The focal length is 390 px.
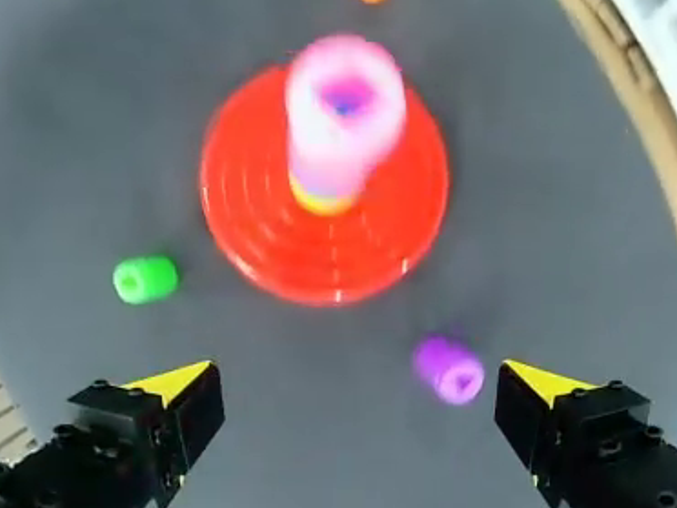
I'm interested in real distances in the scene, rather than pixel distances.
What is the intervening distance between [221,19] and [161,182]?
0.140 m

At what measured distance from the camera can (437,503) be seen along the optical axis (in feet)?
0.902

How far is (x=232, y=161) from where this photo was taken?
0.240m

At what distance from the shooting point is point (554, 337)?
0.279 meters

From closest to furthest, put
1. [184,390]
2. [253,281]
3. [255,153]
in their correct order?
[184,390] → [255,153] → [253,281]

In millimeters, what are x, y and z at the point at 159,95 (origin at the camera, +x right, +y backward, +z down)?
(-142, -258, -120)

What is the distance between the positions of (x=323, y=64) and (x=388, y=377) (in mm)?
227

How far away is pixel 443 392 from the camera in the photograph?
22.8 cm

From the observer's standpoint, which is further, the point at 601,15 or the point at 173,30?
the point at 601,15

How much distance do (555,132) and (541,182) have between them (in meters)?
0.050

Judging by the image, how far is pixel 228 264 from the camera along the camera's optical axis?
0.867 feet

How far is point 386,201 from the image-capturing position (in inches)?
9.68

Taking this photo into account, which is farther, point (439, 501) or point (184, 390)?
point (439, 501)

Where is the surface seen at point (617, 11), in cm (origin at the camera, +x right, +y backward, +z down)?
(103.2, -94.2, -90.9)

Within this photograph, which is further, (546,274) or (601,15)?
(601,15)

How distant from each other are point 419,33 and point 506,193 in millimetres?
147

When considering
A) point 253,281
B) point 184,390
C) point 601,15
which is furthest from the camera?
point 601,15

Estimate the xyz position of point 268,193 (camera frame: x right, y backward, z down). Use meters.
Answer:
(-0.045, -0.241, -0.038)

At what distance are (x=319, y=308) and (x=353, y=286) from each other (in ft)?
0.120

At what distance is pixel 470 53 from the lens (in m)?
0.270

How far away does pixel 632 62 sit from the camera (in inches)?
39.44

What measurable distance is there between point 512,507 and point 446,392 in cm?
18.6

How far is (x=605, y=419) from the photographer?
60mm
